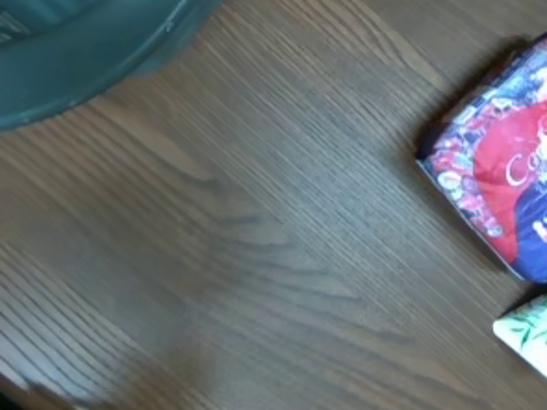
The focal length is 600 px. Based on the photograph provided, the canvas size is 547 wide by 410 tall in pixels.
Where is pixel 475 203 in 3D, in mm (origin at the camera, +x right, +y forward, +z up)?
(127, 373, 1)

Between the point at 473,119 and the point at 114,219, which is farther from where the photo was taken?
the point at 114,219

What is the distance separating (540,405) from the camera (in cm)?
44.6

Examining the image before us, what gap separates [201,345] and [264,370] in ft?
0.156

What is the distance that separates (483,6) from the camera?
42.4cm

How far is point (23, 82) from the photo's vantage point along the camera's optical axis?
0.601 feet

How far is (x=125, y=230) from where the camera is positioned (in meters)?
0.414

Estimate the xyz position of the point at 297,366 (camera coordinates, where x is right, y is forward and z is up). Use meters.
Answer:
(0.017, 0.430, -0.114)

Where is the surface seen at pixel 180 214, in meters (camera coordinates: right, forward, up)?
(-0.063, 0.417, -0.006)

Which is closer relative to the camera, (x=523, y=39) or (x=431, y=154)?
(x=431, y=154)

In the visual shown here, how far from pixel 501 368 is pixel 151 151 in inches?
11.76

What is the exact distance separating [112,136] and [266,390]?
8.11 inches

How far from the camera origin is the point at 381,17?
0.419 m

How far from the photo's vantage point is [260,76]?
0.415 metres

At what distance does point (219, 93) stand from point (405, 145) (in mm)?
136

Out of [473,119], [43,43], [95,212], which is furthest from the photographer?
[95,212]

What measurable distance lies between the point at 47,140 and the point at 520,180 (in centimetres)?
30.9

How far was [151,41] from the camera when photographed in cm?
18.5

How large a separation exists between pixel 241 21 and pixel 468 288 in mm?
250

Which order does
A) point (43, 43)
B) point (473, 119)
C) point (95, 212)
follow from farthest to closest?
point (95, 212), point (473, 119), point (43, 43)

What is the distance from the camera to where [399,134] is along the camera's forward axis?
425 millimetres

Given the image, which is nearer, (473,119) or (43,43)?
(43,43)

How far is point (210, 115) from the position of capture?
0.414 meters
